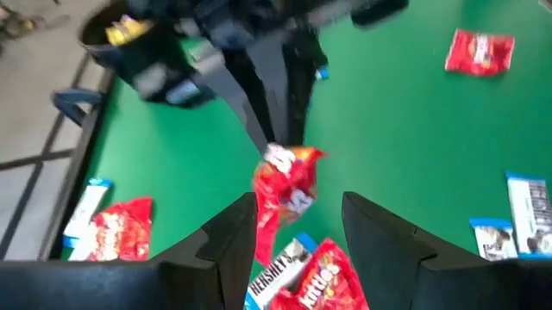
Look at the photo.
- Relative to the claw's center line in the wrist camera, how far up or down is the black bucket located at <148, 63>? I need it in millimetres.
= 46 up
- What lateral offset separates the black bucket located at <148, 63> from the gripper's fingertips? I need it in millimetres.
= 211 to the left
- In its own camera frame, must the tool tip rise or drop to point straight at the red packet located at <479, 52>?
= up
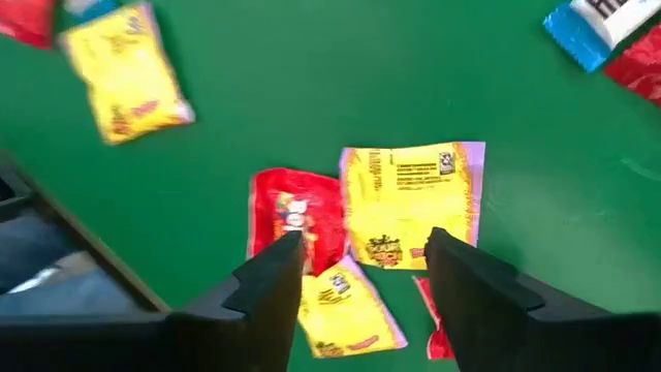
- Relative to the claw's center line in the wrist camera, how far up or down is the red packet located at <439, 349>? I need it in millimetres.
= 130 down
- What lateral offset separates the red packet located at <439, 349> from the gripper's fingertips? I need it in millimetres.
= 60 to the right
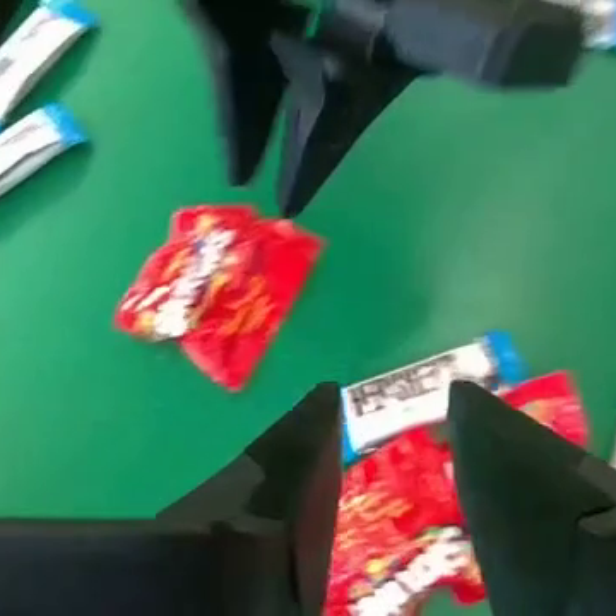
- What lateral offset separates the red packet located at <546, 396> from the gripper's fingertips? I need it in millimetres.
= 74 to the right
